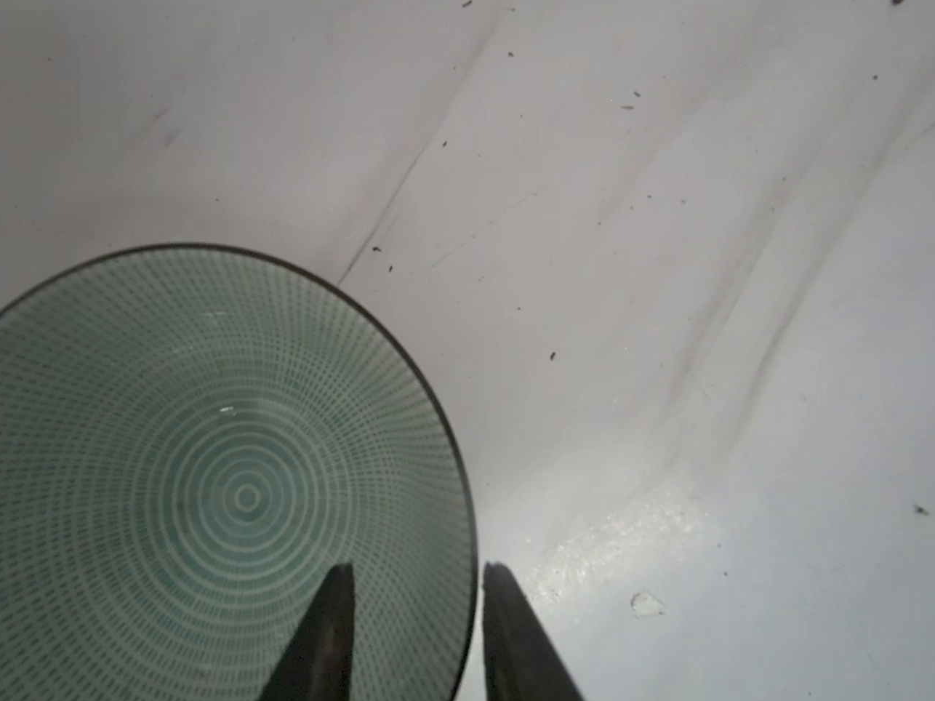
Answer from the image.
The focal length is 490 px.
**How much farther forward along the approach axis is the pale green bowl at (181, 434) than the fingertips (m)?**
Around 0.045 m

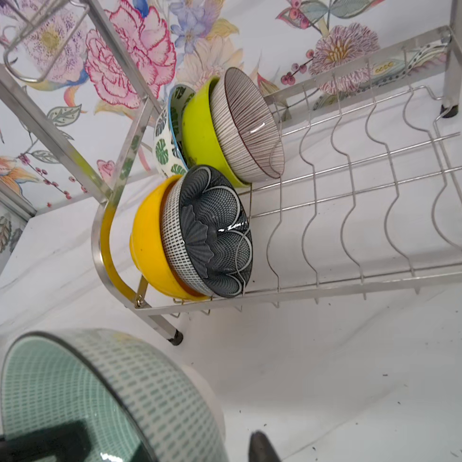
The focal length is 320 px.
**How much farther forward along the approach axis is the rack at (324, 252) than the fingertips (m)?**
Around 0.247 m

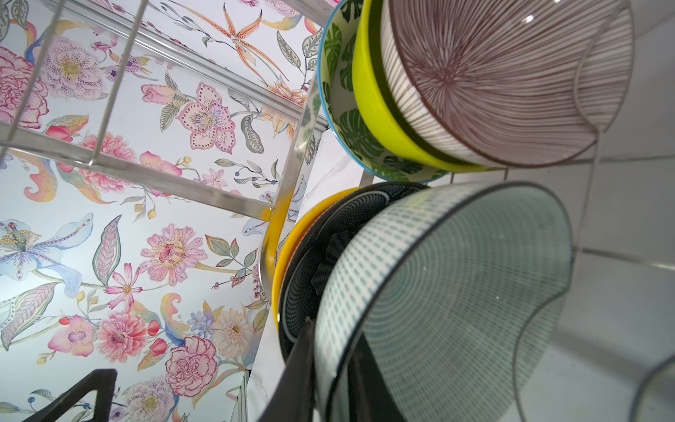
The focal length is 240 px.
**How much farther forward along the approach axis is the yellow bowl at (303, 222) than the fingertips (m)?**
Around 0.050 m

